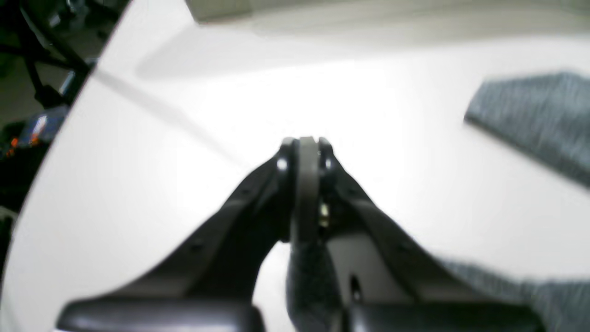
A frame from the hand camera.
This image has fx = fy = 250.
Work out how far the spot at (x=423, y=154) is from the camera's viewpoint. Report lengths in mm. 249 mm
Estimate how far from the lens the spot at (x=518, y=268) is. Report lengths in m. 0.188 m
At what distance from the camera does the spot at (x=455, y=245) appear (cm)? 20.4 cm
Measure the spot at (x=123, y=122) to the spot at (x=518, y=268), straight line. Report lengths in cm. 47.9 cm
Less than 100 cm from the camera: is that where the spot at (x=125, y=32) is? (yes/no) yes
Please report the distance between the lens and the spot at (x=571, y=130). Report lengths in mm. 225 mm
